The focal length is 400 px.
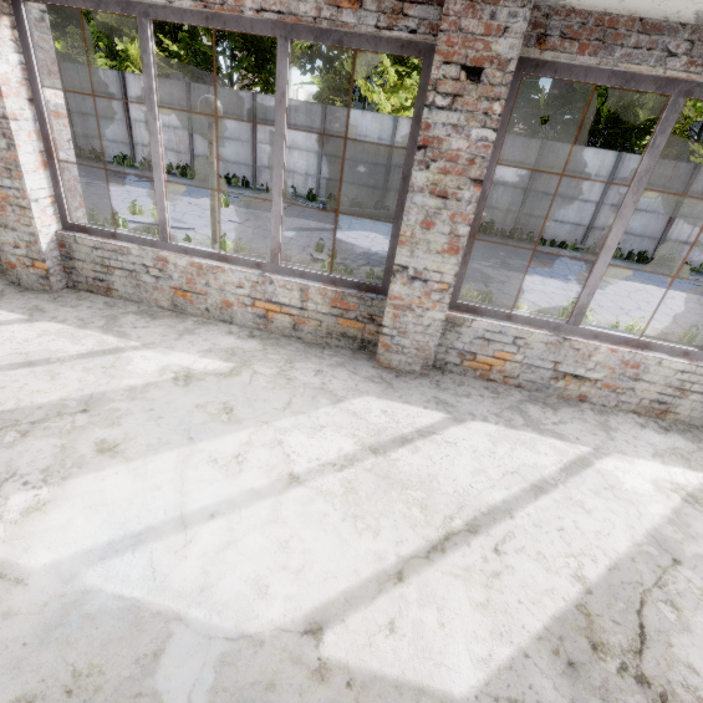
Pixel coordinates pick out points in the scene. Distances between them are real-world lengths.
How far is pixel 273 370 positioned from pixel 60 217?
124 inches

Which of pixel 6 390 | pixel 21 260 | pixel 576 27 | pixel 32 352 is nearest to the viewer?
pixel 576 27

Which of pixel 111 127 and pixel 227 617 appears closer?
pixel 227 617

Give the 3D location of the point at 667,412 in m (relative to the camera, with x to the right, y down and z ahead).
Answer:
(3.32, 0.64, 4.14)

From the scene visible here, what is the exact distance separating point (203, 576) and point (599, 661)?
2.19 m

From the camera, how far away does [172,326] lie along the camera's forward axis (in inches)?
177

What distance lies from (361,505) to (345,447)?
56 cm

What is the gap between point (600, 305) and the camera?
10816 mm

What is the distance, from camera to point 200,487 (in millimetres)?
2747

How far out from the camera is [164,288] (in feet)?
15.3

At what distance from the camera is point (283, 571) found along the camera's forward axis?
7.64ft

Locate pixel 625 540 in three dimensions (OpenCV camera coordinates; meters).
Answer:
(1.95, 1.34, 2.82)

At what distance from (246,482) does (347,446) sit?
842mm

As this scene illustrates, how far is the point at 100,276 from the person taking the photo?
4776 mm

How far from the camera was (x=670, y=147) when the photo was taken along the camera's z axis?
16546 mm

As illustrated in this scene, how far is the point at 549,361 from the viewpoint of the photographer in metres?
4.14

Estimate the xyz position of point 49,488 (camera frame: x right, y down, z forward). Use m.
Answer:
(-1.94, 0.87, 2.59)

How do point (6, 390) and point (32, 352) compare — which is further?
point (32, 352)

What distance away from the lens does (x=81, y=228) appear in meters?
4.64

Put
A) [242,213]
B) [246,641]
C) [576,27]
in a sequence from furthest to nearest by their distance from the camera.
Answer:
[242,213], [576,27], [246,641]

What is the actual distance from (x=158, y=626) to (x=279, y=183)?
360 cm

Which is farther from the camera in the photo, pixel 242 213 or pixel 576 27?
pixel 242 213

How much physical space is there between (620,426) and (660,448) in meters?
0.37
